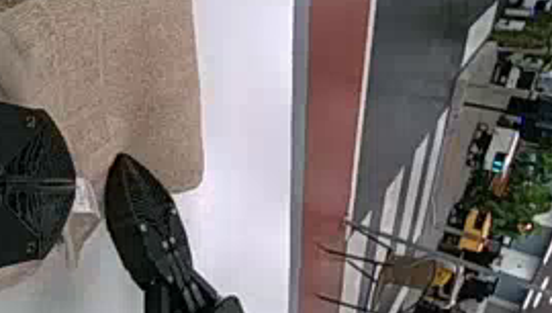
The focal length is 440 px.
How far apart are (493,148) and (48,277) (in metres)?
9.039

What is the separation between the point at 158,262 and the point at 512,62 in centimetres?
890.9

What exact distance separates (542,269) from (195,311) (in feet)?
35.641

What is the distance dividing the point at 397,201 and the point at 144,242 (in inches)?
196.65

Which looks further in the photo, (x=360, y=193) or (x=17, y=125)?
(x=360, y=193)

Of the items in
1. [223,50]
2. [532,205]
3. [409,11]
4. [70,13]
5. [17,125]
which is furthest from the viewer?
[532,205]

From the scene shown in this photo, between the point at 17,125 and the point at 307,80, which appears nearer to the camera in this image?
the point at 17,125

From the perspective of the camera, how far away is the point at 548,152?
9.155 metres

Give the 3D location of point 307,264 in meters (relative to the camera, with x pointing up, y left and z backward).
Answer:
(-0.801, -0.223, -3.268)

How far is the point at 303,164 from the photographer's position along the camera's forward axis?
2758 mm

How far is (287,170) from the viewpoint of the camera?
0.611 meters

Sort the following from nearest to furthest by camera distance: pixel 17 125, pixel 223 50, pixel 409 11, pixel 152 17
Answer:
pixel 17 125
pixel 152 17
pixel 223 50
pixel 409 11

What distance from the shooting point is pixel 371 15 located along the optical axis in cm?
307.7

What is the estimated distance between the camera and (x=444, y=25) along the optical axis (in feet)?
15.929

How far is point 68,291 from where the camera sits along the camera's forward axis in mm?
326

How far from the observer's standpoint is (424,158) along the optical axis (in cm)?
563.8

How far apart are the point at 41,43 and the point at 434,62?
16.553 feet

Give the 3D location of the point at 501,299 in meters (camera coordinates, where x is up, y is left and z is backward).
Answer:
(-2.951, -4.582, -9.451)

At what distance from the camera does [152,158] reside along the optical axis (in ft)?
1.077

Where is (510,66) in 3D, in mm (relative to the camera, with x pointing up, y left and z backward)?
(1501, -3907, -8070)

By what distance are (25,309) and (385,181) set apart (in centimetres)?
426.5

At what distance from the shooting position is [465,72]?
6365 millimetres

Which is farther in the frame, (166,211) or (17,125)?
(166,211)
